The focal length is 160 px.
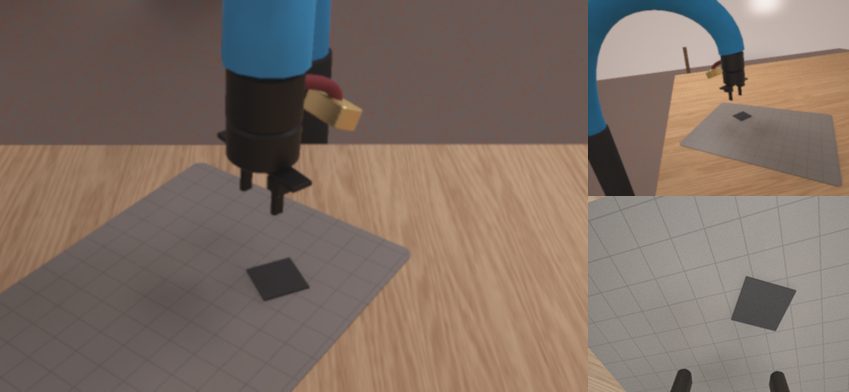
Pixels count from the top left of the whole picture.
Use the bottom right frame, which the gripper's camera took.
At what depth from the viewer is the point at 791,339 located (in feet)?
0.58

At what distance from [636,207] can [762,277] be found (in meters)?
0.12

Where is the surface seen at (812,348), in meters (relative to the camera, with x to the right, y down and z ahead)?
(0.106, 0.061, 0.178)

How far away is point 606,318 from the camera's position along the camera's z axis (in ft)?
0.61

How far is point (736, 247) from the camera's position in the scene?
0.14 m

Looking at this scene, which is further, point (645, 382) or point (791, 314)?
point (645, 382)

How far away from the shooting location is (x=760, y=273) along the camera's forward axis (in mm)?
146

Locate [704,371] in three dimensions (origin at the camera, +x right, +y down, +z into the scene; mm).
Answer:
(-17, 98, 211)

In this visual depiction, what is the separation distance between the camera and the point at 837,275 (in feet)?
0.46

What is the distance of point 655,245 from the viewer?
14.5 cm

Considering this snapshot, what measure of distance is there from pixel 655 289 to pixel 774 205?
0.417 ft

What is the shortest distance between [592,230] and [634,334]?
10.9 centimetres

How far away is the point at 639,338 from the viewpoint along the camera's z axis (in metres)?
0.20

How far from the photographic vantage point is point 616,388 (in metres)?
0.24

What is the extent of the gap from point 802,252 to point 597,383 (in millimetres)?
306
